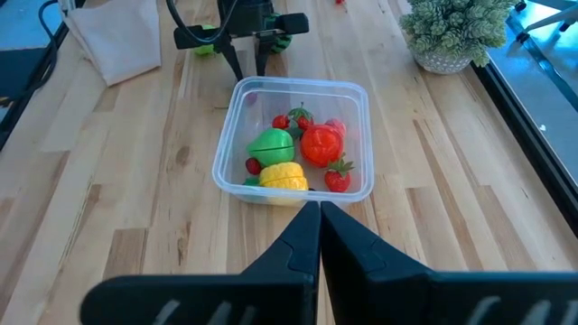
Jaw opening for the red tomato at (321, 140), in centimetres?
5.2 centimetres

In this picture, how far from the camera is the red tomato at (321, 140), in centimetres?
36.1 centimetres

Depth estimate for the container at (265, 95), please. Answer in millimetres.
397 millimetres

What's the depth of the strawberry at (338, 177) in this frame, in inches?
14.1 inches

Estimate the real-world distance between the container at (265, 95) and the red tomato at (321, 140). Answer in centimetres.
10.2 centimetres

